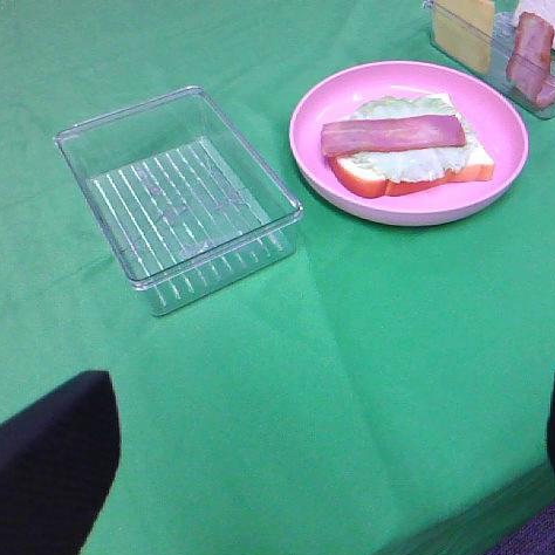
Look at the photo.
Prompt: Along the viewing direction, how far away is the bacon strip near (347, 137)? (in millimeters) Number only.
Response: 507

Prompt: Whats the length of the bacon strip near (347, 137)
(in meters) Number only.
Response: 0.124

